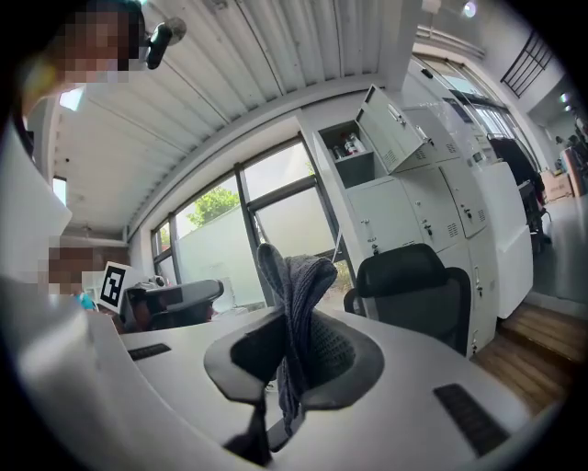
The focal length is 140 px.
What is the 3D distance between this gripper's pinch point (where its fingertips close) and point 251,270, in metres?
1.67

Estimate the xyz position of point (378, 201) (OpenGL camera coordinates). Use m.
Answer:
(0.404, 0.181, -0.630)

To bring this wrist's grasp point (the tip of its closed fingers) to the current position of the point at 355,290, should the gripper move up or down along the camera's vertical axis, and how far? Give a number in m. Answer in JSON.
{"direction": "down", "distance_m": 0.206}

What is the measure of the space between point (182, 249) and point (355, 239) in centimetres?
263.2

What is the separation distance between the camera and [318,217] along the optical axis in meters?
1.56

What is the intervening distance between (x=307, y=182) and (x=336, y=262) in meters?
0.93

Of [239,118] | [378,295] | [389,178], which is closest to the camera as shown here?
[378,295]

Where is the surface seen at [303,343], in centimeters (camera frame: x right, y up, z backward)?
(0.5, -7.7, -8.7)

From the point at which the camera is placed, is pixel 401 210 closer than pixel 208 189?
Yes

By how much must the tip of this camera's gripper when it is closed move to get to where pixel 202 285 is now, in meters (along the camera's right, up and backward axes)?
(-0.119, -0.011, -0.054)

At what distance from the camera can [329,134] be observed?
77.8 centimetres

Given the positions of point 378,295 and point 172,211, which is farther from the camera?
point 172,211

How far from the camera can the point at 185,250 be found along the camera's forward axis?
6.507ft

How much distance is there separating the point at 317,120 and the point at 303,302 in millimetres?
1766

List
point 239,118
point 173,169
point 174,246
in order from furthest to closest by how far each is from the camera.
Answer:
point 174,246, point 173,169, point 239,118

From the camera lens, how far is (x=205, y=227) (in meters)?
1.88

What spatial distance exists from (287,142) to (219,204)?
1.29 m

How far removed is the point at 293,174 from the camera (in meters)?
1.62

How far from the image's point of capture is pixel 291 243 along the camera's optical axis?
163.5cm

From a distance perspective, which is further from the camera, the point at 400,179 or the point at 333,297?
the point at 333,297

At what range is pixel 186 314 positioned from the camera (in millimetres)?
150

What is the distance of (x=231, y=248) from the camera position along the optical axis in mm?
1725

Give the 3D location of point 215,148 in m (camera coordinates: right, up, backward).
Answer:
(-1.049, 1.141, -1.470)

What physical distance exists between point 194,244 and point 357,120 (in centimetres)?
250.5

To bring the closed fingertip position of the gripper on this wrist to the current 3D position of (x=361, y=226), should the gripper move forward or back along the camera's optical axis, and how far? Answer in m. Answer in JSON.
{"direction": "forward", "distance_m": 0.536}

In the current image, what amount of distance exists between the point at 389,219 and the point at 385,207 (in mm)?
62

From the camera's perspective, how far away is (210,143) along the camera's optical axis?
1.43 meters
